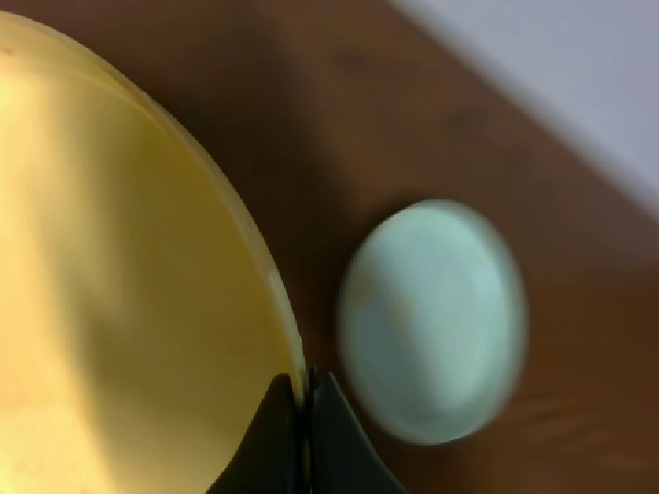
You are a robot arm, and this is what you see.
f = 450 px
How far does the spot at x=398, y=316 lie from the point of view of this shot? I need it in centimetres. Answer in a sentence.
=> The camera is separated from the spot at x=398, y=316 by 35.7cm.
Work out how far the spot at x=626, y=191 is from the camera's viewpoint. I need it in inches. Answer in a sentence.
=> Measured from the camera, the spot at x=626, y=191 is 22.5in away.
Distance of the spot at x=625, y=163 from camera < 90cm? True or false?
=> true
